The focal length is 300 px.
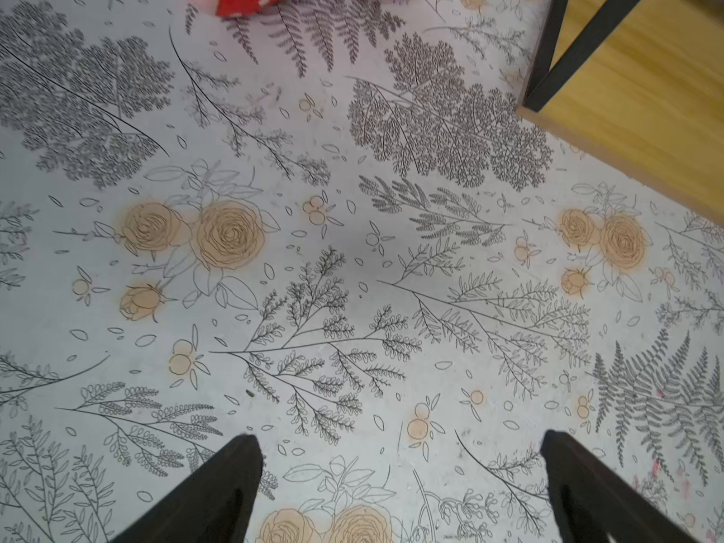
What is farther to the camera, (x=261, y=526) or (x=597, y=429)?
(x=597, y=429)

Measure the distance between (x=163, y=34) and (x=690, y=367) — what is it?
41.8cm

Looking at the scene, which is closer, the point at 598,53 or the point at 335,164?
the point at 335,164

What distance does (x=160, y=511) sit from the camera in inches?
2.73

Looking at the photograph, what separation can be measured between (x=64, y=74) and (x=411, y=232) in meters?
0.214

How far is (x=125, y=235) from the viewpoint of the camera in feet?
0.598

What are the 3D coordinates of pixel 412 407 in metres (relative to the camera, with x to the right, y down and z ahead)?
(0.031, 0.077, 0.182)

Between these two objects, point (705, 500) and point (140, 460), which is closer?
point (140, 460)

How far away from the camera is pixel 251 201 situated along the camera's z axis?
19.1 centimetres

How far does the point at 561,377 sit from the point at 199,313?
0.228 m

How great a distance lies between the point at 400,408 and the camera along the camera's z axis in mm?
182

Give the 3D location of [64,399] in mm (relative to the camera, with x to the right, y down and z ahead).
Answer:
(-146, 59, 169)

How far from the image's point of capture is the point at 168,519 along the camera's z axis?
0.067m

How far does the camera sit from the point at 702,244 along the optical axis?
0.723 feet

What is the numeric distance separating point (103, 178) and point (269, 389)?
142mm

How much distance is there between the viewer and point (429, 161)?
0.207m

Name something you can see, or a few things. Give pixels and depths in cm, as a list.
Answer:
- wooden three-tier shelf [688, 117]: 22.4 cm

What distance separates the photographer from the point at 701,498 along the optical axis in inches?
7.45
